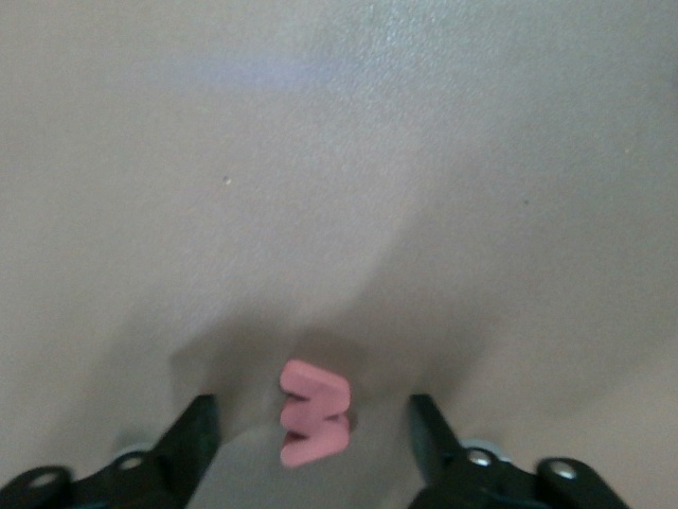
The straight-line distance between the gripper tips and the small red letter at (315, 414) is 3 centimeters.
